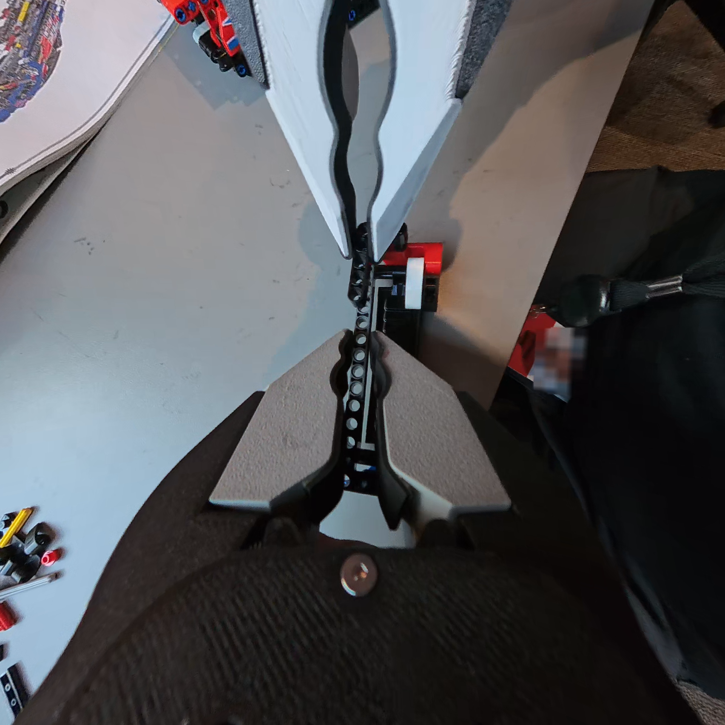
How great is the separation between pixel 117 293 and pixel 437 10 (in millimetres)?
218

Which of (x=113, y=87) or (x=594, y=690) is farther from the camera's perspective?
(x=113, y=87)

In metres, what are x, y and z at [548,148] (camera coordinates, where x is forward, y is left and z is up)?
(0.174, -0.106, 0.122)

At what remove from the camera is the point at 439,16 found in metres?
0.08

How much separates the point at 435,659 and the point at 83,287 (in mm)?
266

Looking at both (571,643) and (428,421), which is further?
(428,421)

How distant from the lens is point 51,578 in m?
0.17

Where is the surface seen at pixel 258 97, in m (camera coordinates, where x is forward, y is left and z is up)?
(0.206, 0.071, 0.179)

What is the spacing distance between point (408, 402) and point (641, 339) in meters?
0.18

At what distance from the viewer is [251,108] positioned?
0.674ft

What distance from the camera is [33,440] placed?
18.7 cm

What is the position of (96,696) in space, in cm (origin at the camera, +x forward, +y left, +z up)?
(3.8, 3.4, -4.2)

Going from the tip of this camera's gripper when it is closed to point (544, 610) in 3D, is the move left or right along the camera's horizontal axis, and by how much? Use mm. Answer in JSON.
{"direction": "right", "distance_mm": 28}

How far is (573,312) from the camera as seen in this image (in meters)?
0.17

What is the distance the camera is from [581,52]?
0.18 metres

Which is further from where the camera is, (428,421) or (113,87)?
(113,87)

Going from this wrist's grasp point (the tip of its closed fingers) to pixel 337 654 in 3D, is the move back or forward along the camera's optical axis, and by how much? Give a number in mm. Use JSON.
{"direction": "back", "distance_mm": 110}

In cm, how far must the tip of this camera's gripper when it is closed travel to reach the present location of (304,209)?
9.5

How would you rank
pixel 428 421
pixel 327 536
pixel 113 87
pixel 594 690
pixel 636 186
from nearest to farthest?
pixel 594 690
pixel 428 421
pixel 327 536
pixel 113 87
pixel 636 186

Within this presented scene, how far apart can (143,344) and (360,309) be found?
0.14 m

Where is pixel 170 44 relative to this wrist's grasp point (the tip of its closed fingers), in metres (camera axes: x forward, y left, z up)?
(0.071, 0.141, 0.219)

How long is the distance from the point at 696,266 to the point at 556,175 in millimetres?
82

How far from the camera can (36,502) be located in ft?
0.59

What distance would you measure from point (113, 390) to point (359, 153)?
21.0cm

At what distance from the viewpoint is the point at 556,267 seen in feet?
0.84

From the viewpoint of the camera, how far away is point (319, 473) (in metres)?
0.07

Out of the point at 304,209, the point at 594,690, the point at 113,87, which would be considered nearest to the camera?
the point at 594,690
